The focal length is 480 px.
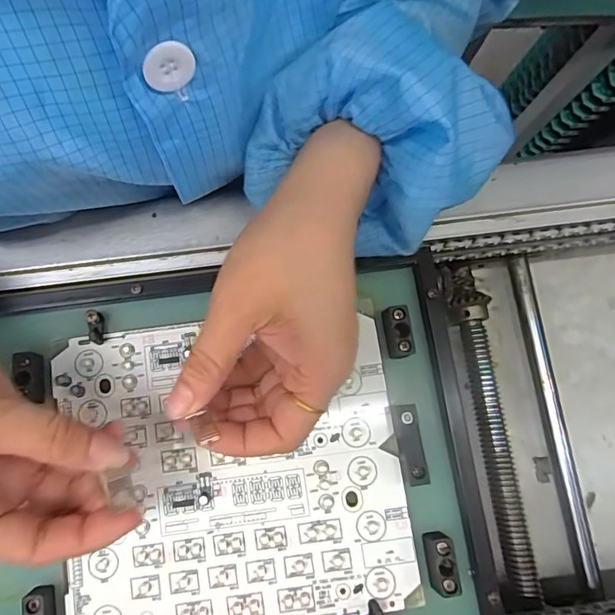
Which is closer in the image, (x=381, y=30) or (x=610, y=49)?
(x=381, y=30)

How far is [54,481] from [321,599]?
0.522ft

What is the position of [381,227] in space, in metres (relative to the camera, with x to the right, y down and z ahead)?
(0.036, -0.041, 0.259)

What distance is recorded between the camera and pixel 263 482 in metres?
0.271

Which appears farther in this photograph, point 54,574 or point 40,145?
point 54,574

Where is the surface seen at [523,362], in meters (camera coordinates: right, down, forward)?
(0.176, 0.047, 0.420)

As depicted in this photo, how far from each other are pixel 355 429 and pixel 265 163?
6.24 inches

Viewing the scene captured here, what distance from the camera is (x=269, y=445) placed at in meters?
0.210

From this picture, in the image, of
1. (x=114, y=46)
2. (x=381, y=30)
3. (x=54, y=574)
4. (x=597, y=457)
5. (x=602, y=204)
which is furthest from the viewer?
(x=597, y=457)

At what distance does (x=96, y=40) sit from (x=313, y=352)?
141 millimetres

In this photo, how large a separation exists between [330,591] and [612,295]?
346mm

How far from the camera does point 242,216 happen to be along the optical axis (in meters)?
0.290

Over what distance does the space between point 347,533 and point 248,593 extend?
65 mm

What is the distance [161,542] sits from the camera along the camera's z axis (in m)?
0.255

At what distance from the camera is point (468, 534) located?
0.275 meters

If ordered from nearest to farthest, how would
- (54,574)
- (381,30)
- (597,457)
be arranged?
(381,30)
(54,574)
(597,457)

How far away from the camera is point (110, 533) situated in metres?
0.188

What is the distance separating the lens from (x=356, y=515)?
0.899 ft

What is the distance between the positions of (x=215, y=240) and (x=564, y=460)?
0.302m

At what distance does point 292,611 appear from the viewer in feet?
0.842

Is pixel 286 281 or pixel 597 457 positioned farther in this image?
pixel 597 457

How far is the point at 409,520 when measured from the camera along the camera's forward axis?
0.278 meters

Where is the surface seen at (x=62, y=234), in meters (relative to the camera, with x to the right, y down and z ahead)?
(-0.151, -0.044, 0.276)
